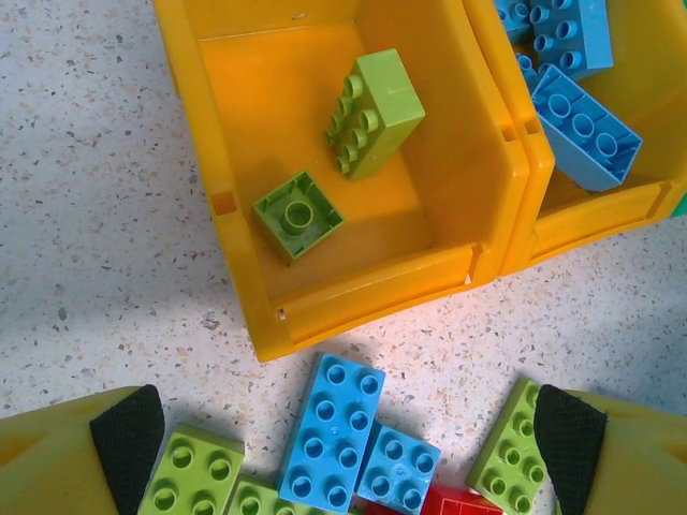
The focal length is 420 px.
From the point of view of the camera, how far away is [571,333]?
24.4 centimetres

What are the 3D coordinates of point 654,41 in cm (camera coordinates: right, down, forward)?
(15.8, -10.9, 21.0)

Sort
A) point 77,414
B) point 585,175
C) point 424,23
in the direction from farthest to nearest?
point 585,175
point 424,23
point 77,414

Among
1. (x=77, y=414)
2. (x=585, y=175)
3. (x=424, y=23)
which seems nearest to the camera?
(x=77, y=414)

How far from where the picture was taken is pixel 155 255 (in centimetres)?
19.9

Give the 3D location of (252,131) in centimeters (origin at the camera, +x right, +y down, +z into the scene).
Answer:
(-4.7, -6.6, 21.8)

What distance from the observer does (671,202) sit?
0.226 meters

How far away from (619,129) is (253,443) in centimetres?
24.2

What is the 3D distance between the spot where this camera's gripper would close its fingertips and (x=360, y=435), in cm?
10.4

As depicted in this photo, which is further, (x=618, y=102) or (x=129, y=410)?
(x=618, y=102)

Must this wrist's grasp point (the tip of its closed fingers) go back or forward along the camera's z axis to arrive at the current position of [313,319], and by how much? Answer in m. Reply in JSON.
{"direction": "forward", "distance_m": 0.080}

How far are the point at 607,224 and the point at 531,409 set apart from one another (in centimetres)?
10.6

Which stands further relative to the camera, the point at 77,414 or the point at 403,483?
the point at 403,483

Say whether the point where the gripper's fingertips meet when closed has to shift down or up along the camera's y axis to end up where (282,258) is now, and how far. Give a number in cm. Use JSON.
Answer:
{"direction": "up", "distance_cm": 3.4}

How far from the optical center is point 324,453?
18.2 cm

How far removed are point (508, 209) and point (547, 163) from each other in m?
0.023

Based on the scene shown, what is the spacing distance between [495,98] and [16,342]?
0.743ft

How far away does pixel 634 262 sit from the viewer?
264 mm

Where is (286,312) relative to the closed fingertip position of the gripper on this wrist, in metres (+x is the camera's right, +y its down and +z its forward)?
(-0.024, -0.012, 0.072)

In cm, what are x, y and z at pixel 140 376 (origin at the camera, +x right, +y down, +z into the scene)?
(-9.2, 5.4, 18.8)

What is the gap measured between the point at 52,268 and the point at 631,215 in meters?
0.292

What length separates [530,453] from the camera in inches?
8.40

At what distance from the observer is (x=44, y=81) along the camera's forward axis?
202 mm

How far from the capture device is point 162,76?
0.215 metres

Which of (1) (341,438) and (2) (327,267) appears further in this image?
(2) (327,267)

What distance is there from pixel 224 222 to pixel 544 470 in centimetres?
20.3

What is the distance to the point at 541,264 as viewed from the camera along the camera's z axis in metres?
0.248
